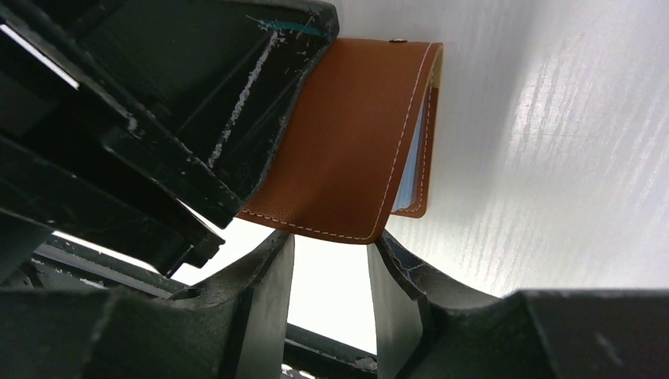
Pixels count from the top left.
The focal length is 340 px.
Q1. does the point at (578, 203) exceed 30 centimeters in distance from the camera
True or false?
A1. False

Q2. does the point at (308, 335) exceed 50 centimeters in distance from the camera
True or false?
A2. False

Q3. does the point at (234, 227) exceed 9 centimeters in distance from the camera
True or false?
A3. True

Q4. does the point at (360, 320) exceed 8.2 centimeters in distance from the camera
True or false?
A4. True

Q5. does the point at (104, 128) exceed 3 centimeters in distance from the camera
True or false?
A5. True

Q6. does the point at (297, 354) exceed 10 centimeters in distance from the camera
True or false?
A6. True

